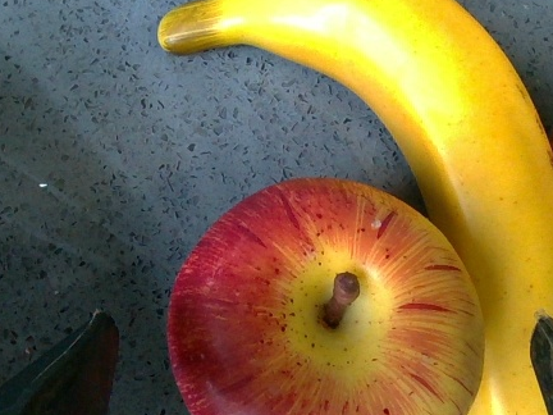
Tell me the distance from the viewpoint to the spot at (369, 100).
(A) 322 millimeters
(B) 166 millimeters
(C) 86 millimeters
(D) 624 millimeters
(B)
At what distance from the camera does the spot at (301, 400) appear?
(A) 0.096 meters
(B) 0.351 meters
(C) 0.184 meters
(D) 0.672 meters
(A)
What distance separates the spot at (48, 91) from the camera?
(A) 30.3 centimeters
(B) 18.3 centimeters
(B)
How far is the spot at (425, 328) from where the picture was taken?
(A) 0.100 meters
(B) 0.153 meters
(A)
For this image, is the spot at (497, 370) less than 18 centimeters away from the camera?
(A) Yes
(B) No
(A)
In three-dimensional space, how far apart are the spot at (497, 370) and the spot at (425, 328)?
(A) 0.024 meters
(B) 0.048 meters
(B)
